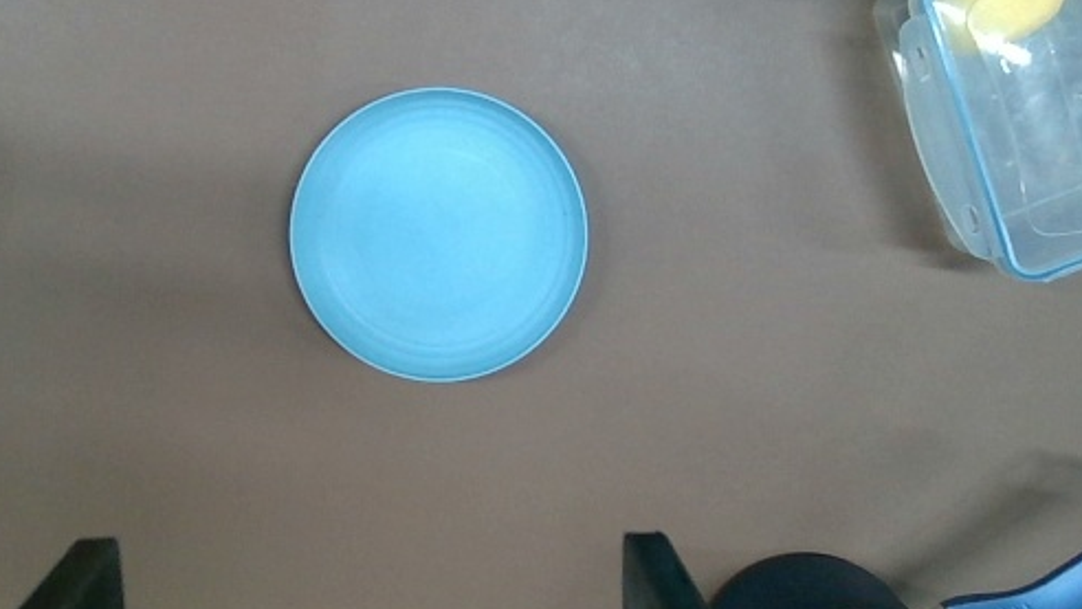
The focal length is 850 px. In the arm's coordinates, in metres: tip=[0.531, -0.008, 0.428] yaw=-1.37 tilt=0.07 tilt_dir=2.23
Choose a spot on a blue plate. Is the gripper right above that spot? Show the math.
Blue plate: pixel (438, 216)
Where the gripper would land: (447, 233)
Error right in the image ≈ -0.006 m
Error up in the image ≈ 0.011 m
Image right, in the arm's axes = (cos(yaw), sin(yaw)) = (cos(-1.37), sin(-1.37)) = (0.199, -0.980)
Image up, in the arm's axes = (-sin(yaw), cos(yaw)) = (0.980, 0.199)
Move = error right × image right + error up × image up = -0.006 × (0.199, -0.980) + 0.011 × (0.980, 0.199) = (0.010, 0.008) m
New position = tip + move = (0.531, -0.008) + (0.010, 0.008) = (0.541, 0.000) m
Length of the move = √(0.010² + 0.008²) = 0.013 m
Lined up (within 0.02 m)? 0.013 < 0.02, so yes
